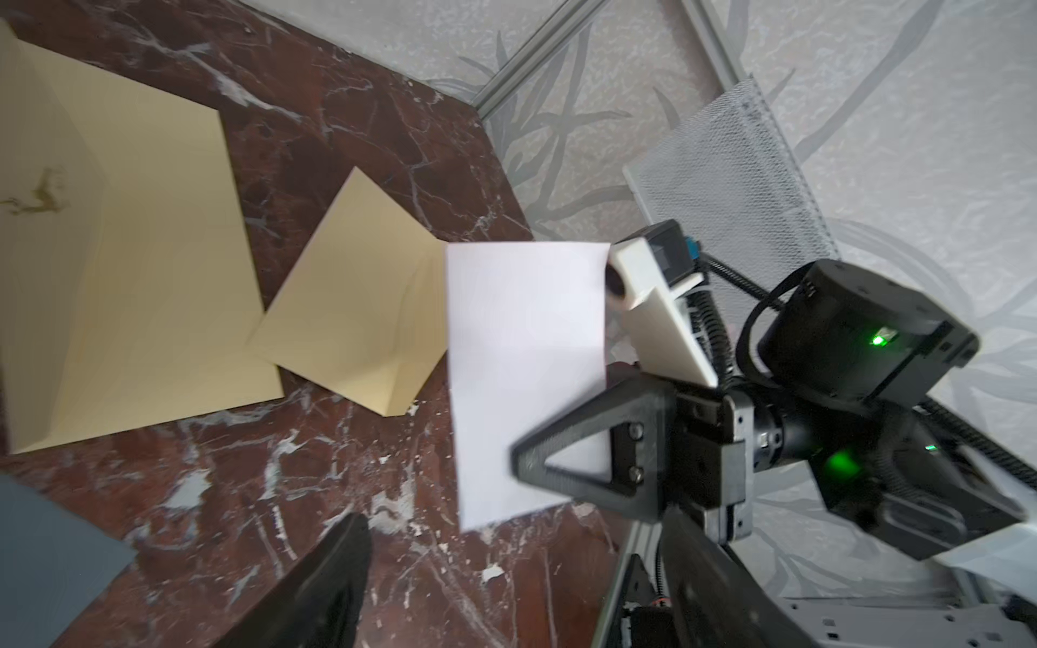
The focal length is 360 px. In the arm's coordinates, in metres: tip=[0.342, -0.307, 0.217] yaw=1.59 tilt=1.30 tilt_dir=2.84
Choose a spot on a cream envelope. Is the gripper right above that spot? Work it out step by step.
Cream envelope: at (131, 304)
Going straight down, the gripper lands at: (233, 585)
Error right in the picture ≈ -0.106 m
Error up in the picture ≈ 0.116 m
Picture right, in the arm's axes = (cos(yaw), sin(yaw)) = (cos(1.59), sin(1.59)) = (-0.019, 1.000)
Picture up, in the arm's axes = (-sin(yaw), cos(yaw)) = (-1.000, -0.019)
Move = error right * picture right + error up * picture up = -0.106 * (-0.019, 1.000) + 0.116 * (-1.000, -0.019) = (-0.114, -0.108) m
New position = tip + move = (0.342, -0.307) + (-0.114, -0.108) = (0.228, -0.415) m
Distance to move = sqrt((-0.114)^2 + (-0.108)^2) = 0.157 m
Lined up (within 0.02 m)? 0.157 >= 0.02, so no
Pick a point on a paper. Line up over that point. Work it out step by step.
Paper: at (354, 322)
Going straight down, the gripper lands at: (233, 585)
Error right in the picture ≈ 0.014 m
Error up in the picture ≈ 0.178 m
Picture right, in the arm's axes = (cos(yaw), sin(yaw)) = (cos(1.59), sin(1.59)) = (-0.019, 1.000)
Picture up, in the arm's axes = (-sin(yaw), cos(yaw)) = (-1.000, -0.019)
Move = error right * picture right + error up * picture up = 0.014 * (-0.019, 1.000) + 0.178 * (-1.000, -0.019) = (-0.178, 0.011) m
New position = tip + move = (0.342, -0.307) + (-0.178, 0.011) = (0.164, -0.296) m
Distance to move = sqrt((-0.178)^2 + 0.011^2) = 0.178 m
Already lined up (within 0.02 m)? 0.178 >= 0.02, so no
